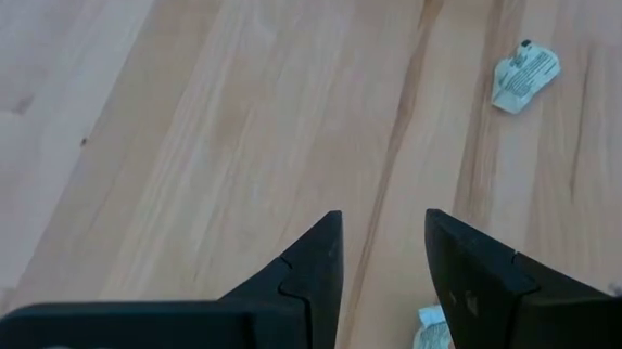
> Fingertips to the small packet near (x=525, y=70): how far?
Something like 179 millimetres.
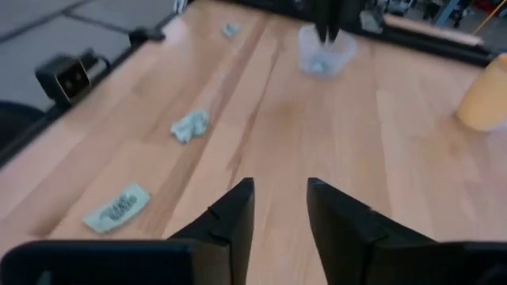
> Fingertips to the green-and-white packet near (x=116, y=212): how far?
Something like 205 millimetres.
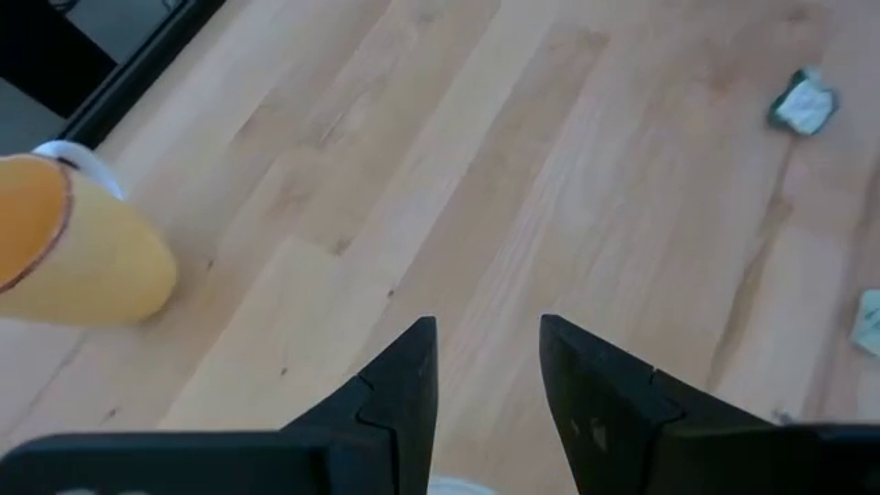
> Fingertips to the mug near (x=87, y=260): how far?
Something like 237 millimetres.
